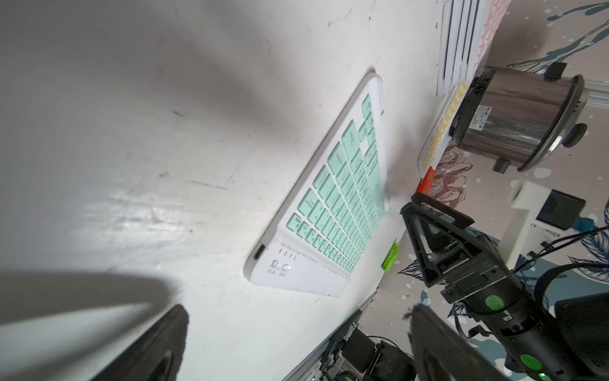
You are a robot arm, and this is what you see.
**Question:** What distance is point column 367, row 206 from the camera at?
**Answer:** 0.274 meters

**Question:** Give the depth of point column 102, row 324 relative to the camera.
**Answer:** 0.078 meters

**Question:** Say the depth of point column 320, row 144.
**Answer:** 0.140 meters

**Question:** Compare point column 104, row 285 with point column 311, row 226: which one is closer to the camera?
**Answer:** point column 104, row 285

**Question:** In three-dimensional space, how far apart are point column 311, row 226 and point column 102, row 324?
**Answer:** 0.120 meters

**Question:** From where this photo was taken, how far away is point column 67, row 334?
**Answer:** 0.070 meters

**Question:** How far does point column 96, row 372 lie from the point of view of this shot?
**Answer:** 0.083 meters

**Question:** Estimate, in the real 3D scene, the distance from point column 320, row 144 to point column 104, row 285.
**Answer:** 0.114 meters

